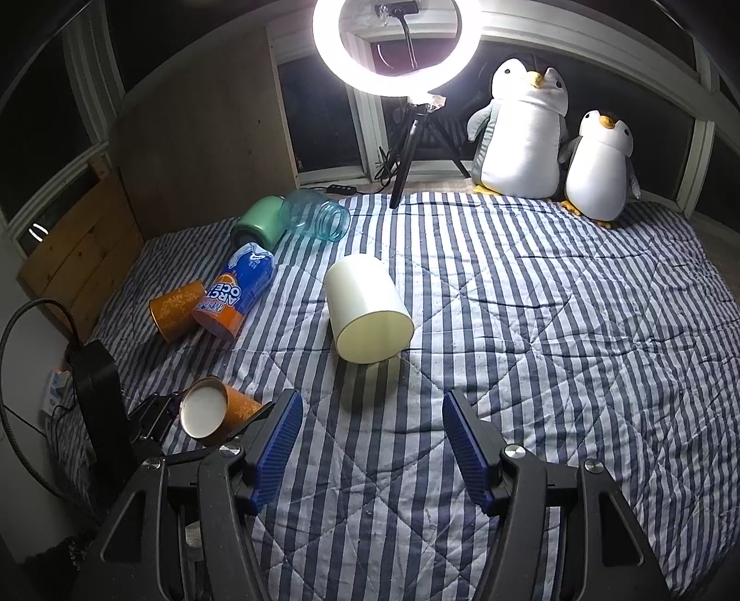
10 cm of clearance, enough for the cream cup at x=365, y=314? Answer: Yes.
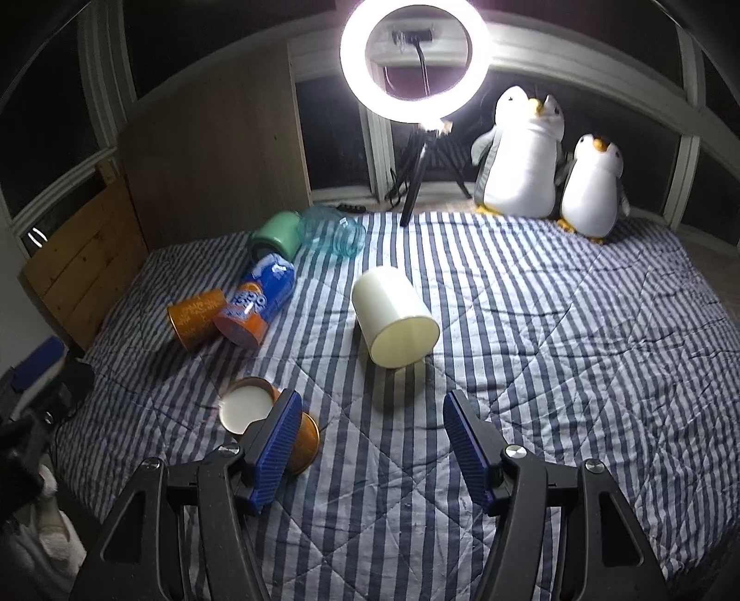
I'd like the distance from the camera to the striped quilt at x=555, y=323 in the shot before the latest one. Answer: Maybe 28.5 cm.
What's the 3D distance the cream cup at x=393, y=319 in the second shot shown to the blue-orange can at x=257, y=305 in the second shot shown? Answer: 18.3 cm or so.
